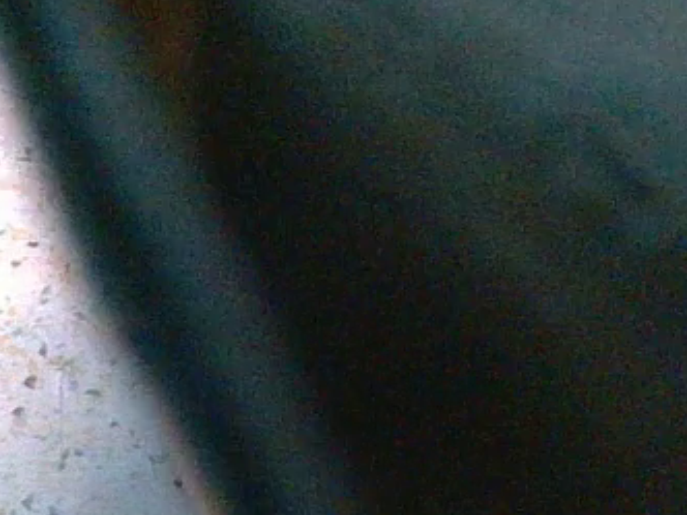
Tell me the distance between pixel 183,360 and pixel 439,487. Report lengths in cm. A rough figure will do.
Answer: ~6 centimetres
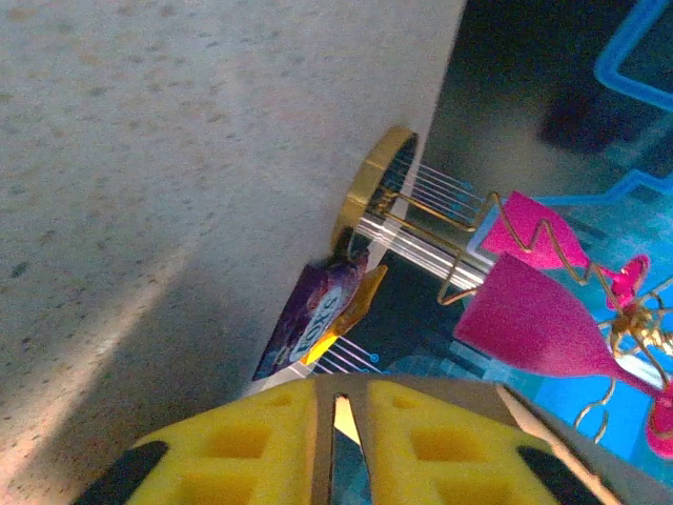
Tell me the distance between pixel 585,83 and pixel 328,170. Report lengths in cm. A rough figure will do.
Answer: ~30 centimetres
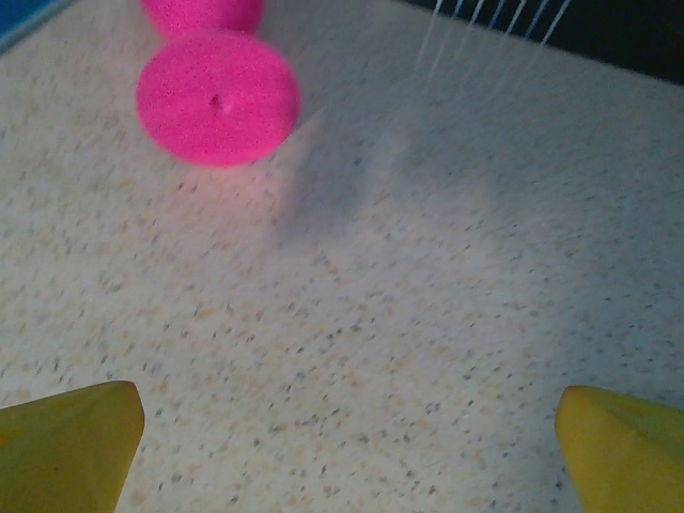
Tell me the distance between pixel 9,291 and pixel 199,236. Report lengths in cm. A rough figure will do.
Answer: ~8 centimetres
